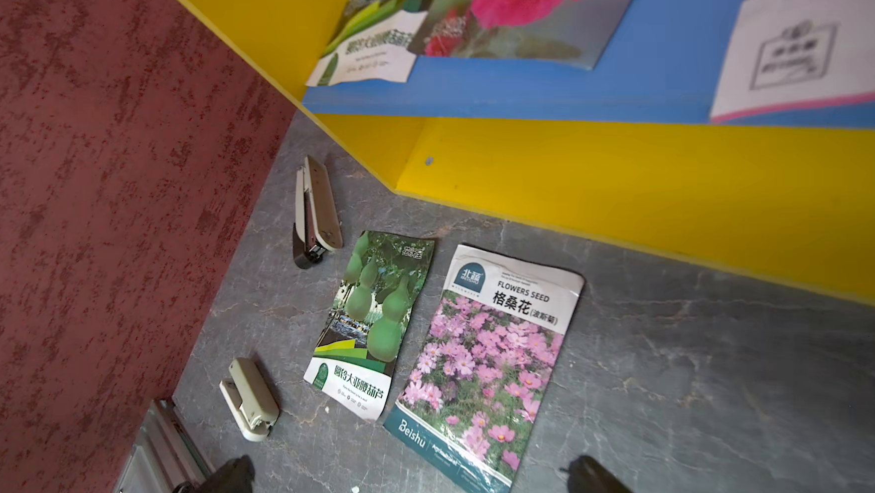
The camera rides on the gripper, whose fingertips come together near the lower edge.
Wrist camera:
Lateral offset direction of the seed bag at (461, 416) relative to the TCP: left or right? Going by the photo, right.
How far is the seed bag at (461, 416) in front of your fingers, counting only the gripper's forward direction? 134mm.
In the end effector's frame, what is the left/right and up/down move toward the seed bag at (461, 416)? Go 44mm right and 117mm down.
